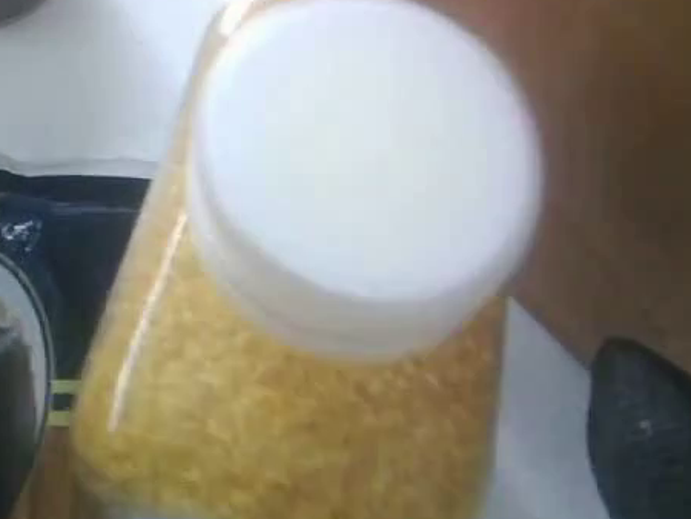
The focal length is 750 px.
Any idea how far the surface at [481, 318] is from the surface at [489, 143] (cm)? My estimate is 2.8 centimeters.
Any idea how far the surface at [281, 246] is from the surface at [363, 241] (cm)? My estimate is 0.9 centimeters.
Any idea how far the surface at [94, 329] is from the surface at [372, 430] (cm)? My estimate is 11.8 centimeters.
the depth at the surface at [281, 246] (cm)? 8.1 centimeters or so.
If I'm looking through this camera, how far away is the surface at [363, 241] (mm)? Around 81 millimeters.
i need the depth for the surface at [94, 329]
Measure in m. 0.194 meters or so.
